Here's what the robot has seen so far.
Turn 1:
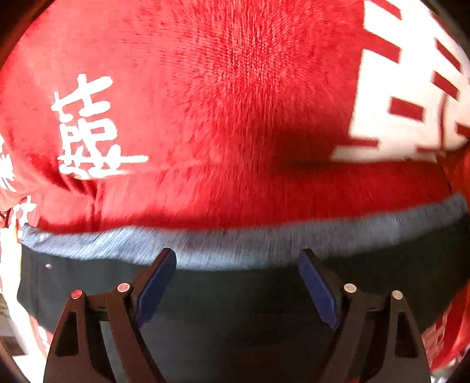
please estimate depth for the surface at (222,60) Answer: 9.4 cm
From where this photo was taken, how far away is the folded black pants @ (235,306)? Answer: 13.4 cm
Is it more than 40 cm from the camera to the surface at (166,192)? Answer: no
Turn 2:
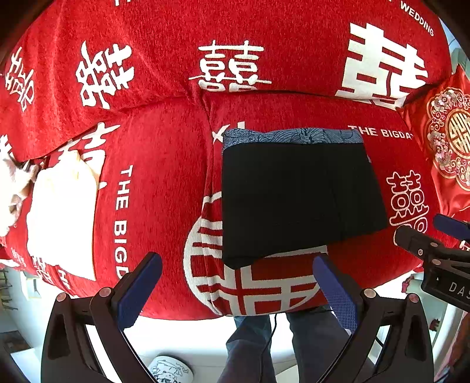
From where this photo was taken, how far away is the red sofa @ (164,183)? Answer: 34.8 cm
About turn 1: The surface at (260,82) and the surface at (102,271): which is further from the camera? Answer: the surface at (102,271)
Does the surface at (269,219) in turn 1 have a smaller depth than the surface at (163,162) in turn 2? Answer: yes
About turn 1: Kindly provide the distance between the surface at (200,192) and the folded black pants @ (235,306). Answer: 12.0 cm
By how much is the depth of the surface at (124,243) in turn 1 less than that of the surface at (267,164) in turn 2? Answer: 8.3 cm
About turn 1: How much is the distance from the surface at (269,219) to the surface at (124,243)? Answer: 16.3 cm
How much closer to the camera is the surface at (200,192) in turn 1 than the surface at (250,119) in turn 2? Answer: 19.0 cm
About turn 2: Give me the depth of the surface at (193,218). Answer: 33.6 cm
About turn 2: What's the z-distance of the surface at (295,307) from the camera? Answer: 30.5 cm
